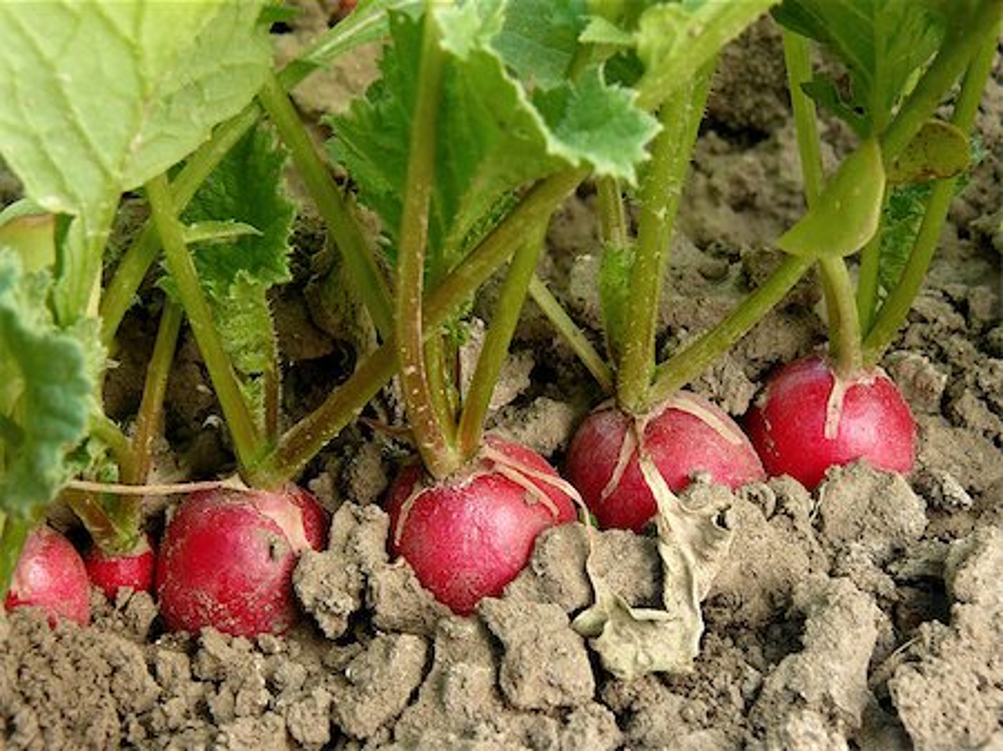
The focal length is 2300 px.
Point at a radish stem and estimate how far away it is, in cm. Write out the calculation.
Pixel: (658, 235)
Edge pixels: (627, 408), (716, 56)
Span in pixels = sqrt((716 - 627)^2 + (408 - 56)^2) = 363 px
Actual span ≈ 5.8 cm
Distance from the camera = focal length * actual span / span in pixels = 2300 * 5.8 / 363 = 36.7 cm
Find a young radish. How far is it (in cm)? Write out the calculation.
Pixel: (631, 353)
Edge pixels: (640, 527), (680, 90)
Span in pixels = sqrt((680 - 640)^2 + (527 - 90)^2) = 439 px
Actual span ≈ 7.4 cm
Distance from the camera = focal length * actual span / span in pixels = 2300 * 7.4 / 439 = 38.8 cm
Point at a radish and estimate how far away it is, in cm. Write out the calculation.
Pixel: (667, 449)
Edge pixels: (569, 475), (745, 437)
Span in pixels = sqrt((745 - 569)^2 + (475 - 437)^2) = 180 px
Actual span ≈ 3.0 cm
Distance from the camera = focal length * actual span / span in pixels = 2300 * 3.0 / 180 = 38.3 cm
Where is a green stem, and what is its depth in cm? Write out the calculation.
Pixel: (413, 272)
Edge pixels: (426, 10), (435, 478)
Span in pixels = sqrt((435 - 426)^2 + (478 - 10)^2) = 468 px
Actual span ≈ 6.9 cm
Distance from the camera = focal length * actual span / span in pixels = 2300 * 6.9 / 468 = 33.9 cm
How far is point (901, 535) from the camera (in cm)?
37.9
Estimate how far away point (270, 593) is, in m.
0.372
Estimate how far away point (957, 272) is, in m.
0.453
